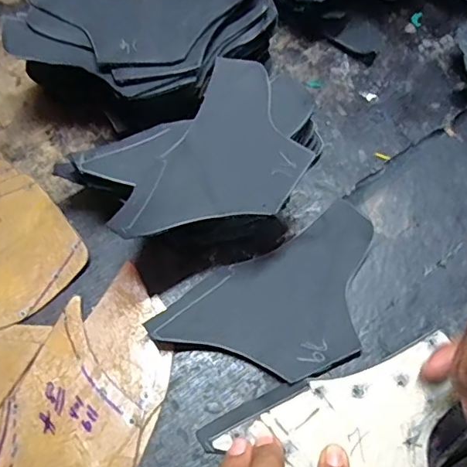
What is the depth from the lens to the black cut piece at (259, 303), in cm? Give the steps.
Edge pixels: (156, 342), (370, 222)
Actual size across the line of sight: about 14.6 cm
Apparent size = sqrt((370 - 156)^2 + (342 - 222)^2) = 245 px
Focal length: about 500 px
Depth = focal length * actual size / apparent size = 500 * 14.6 / 245 = 29.8 cm
